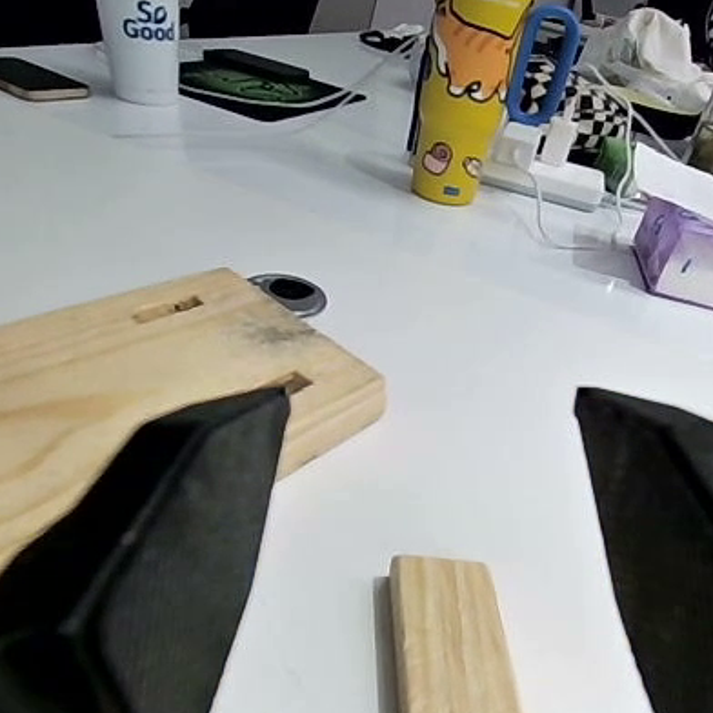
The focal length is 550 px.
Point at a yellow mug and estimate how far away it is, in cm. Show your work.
Location: (486, 22)
Edges: (420, 67), (561, 98)
Size in the image = √((561 − 420)² + (98 − 67)²) = 144 px
True size ≈ 13.5 cm
Distance from the camera = focal length × true size / size in the image = 550 × 13.5 / 144 = 51.6 cm
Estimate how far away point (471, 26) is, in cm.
47.3
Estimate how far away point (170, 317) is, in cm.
27.9
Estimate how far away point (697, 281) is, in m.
0.471
